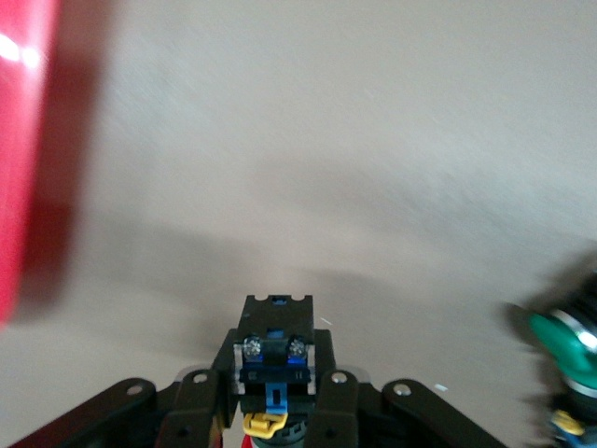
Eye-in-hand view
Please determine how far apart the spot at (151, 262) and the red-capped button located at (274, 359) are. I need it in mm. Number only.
132
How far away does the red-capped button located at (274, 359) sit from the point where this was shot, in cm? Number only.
12.2
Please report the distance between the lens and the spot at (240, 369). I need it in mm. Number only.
126
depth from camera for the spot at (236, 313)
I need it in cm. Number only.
23.2
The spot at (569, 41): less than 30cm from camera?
yes
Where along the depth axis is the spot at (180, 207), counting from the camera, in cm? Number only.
21.5
